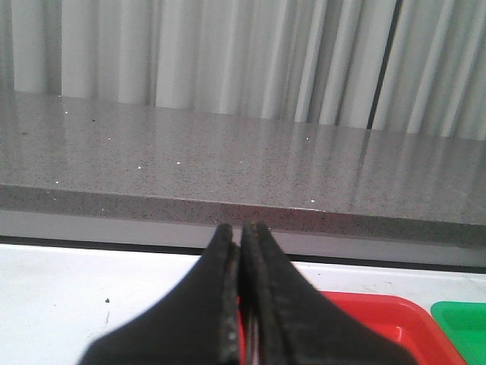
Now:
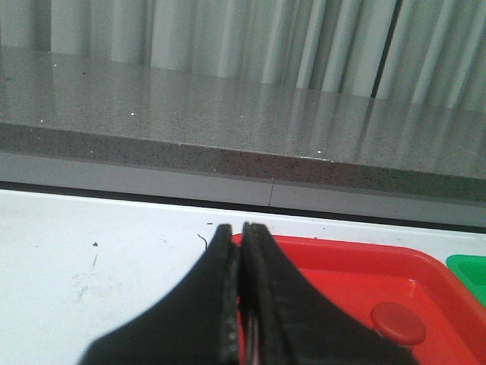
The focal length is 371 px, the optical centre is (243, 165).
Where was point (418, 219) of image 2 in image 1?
[409, 262]
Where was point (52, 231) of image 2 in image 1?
[68, 288]
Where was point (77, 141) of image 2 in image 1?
[90, 200]
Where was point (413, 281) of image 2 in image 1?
[400, 328]
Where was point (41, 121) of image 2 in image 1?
[56, 182]
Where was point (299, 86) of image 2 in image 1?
[297, 120]
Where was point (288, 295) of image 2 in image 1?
on the gripper
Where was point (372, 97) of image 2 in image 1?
[368, 129]
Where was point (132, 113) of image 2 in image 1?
[139, 167]
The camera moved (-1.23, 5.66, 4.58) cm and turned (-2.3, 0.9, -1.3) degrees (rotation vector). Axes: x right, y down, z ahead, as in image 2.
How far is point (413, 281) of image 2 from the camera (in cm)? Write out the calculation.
In image 1: (400, 328)
Lens distortion: small
With the camera's turn undone = (400, 328) rotated by (2.3, -0.9, 1.3) degrees = (387, 313)
Disparity in y = 313 − 281 = 32 px
Pixels from centre = 313 − 165 = 148 px
Depth = (focal length × move down − pixels from centre × move ahead) ÷ disparity = (371 × 5.66 − 148 × 4.58) ÷ 32 = (2099.86 − 677.84) ÷ 32 = 1422.02 ÷ 32 = 44.4 cm
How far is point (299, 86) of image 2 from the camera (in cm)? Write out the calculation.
In image 1: (297, 120)
Lens distortion: small
With the camera's turn undone = (297, 120) rotated by (2.3, -0.9, 1.3) degrees = (293, 106)
Disparity in y = 106 − 86 = 20 px
Pixels from centre = 106 − 165 = -59 px
Depth = (focal length × move down − pixels from centre × move ahead) ÷ disparity = (371 × 5.66 − (-59) × 4.58) ÷ 20 = (2099.86 − (-270.22)) ÷ 20 = 2370.08 ÷ 20 = 118.5 cm
